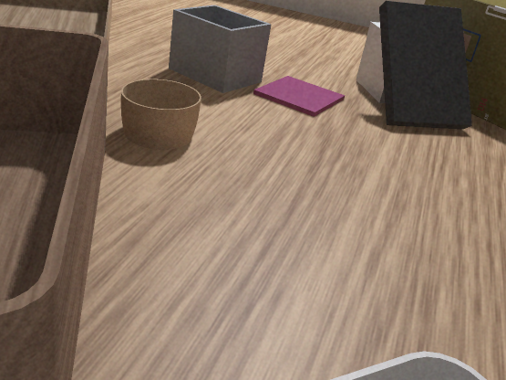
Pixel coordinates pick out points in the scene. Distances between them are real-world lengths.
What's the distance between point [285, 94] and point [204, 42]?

0.087 metres

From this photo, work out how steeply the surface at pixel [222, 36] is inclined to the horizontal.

90 degrees

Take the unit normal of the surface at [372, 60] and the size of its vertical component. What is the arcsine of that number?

0 degrees

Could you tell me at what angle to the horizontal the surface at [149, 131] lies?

83 degrees

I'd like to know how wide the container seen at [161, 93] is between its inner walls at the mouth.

0.054 metres

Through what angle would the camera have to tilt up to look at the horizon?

30 degrees

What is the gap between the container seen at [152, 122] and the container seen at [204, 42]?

0.081 metres

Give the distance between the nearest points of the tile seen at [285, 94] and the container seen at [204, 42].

0.012 metres

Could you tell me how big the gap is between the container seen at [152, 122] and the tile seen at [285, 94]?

0.103 metres

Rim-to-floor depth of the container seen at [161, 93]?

0.029 metres

